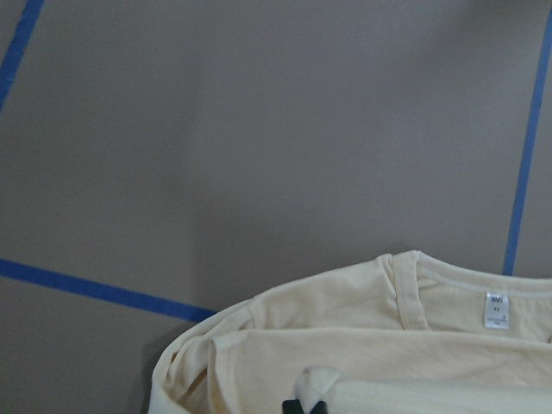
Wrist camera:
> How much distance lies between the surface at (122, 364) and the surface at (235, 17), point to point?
Roughly 0.253 m
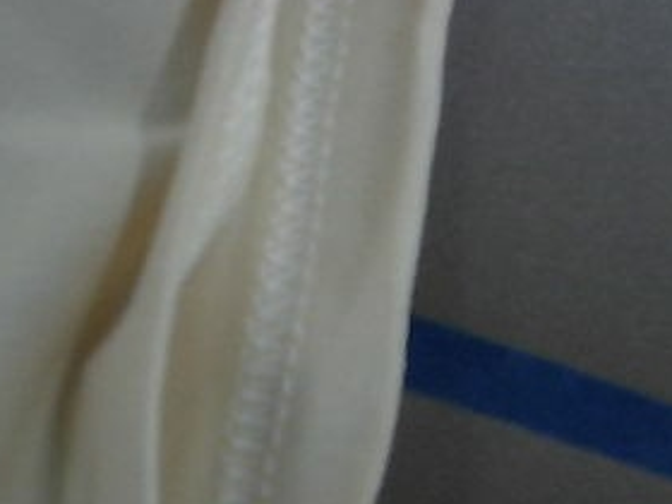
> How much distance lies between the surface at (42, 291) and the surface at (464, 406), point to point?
Roughly 0.058 m
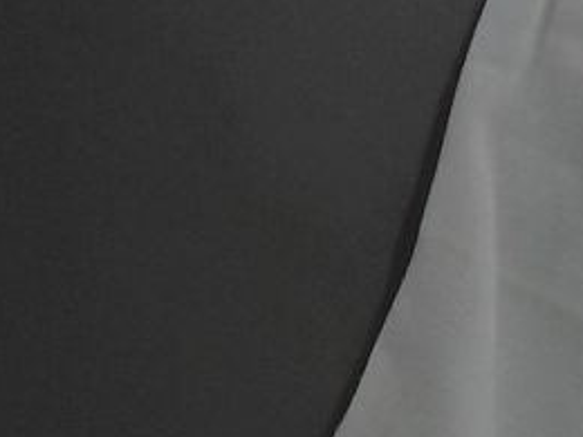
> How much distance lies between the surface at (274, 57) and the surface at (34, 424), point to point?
Roughly 0.076 m
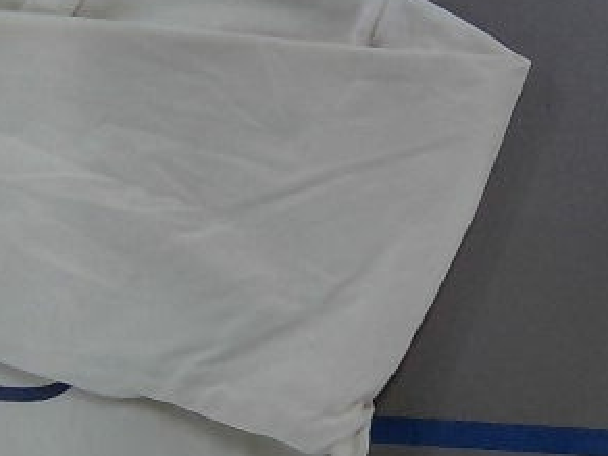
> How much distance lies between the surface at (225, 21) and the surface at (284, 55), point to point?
Roughly 0.027 m
